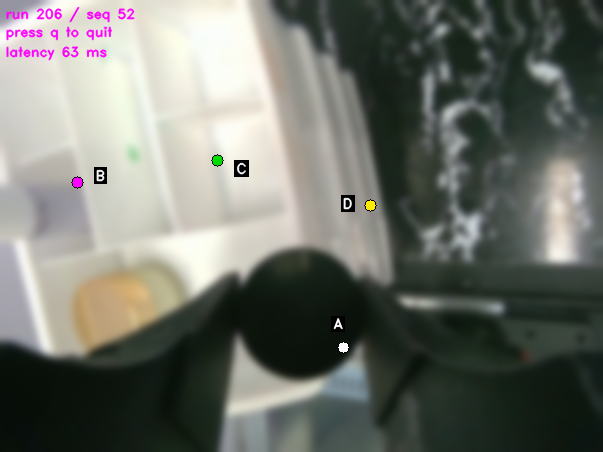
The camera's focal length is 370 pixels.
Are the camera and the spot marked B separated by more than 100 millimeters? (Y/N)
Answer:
Y
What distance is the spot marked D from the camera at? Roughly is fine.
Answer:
about 364 millimeters
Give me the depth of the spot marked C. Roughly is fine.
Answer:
about 228 millimeters
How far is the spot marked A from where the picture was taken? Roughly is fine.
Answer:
about 125 millimeters
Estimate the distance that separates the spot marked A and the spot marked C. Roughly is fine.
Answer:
about 149 millimeters
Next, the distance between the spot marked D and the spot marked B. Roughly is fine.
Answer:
about 250 millimeters
